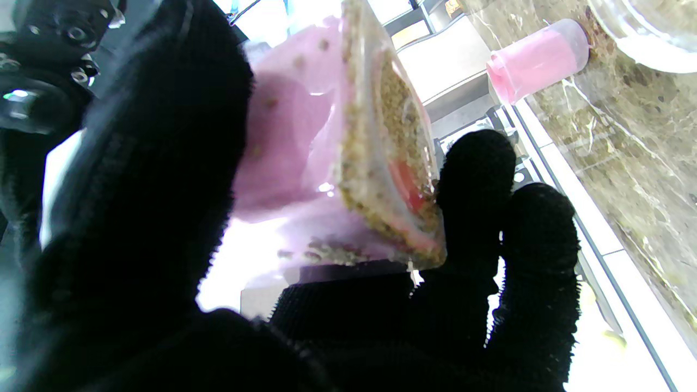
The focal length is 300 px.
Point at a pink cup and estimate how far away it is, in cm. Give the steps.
Location: (545, 57)
Opposite edges: (527, 36), (550, 84)
Size in the image = √((550 - 527)² + (84 - 36)²) = 53 px
Actual size ≈ 5.7 cm
Depth = focal length · actual size / size in the image = 300 · 5.7 / 53 = 32.3 cm
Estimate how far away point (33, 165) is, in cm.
17.2
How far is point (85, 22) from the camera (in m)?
0.18
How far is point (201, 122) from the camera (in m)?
0.06
